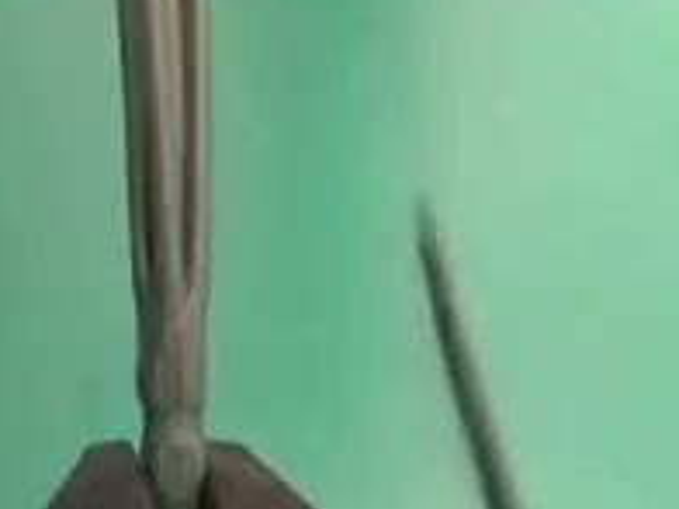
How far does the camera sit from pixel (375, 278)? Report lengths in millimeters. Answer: 264 millimeters.
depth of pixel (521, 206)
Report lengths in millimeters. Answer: 282 millimeters.
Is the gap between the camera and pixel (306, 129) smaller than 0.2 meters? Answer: No.
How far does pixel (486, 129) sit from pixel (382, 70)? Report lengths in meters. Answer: 0.031 meters.
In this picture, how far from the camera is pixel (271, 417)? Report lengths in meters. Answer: 0.238 meters.
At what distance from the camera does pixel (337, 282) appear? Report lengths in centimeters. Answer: 26.2 centimeters.
